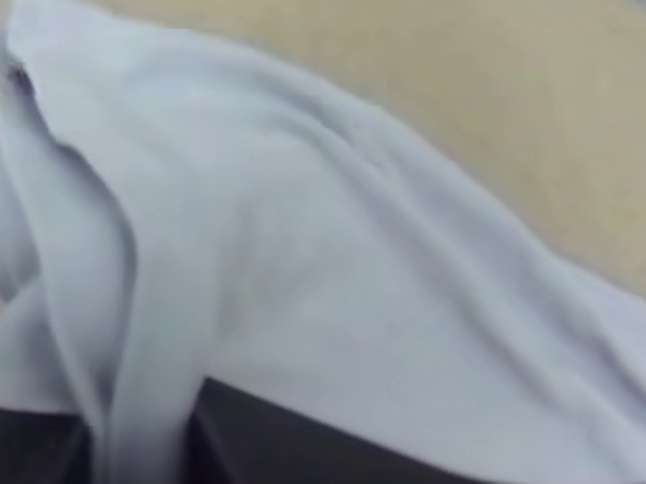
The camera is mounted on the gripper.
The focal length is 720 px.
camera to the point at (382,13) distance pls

It's 28.6 centimetres away.

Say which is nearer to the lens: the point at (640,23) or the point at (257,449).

That's the point at (257,449).

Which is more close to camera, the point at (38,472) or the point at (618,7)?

The point at (38,472), it seems.

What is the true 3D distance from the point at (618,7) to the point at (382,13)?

Around 17.6 centimetres, point to point.

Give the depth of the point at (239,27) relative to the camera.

Roughly 25.3 centimetres.

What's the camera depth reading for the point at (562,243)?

Looks like 30.5 centimetres.

